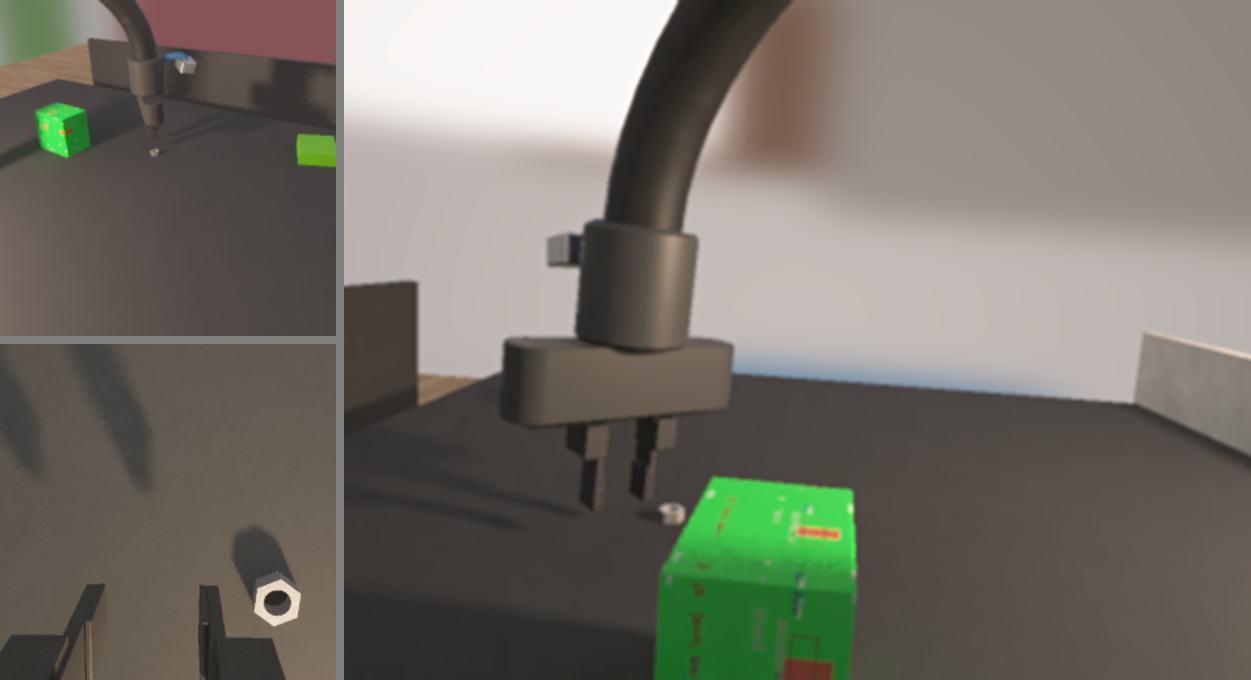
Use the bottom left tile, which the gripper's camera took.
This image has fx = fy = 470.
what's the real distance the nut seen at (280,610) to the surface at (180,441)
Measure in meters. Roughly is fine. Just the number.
0.07
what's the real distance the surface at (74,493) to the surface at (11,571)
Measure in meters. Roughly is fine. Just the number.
0.04
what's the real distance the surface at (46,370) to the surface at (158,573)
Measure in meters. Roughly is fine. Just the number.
0.09
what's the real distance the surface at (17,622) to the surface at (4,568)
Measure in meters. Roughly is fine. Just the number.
0.02
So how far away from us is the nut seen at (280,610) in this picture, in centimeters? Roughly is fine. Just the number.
18
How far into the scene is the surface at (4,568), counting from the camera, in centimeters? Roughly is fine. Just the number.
19
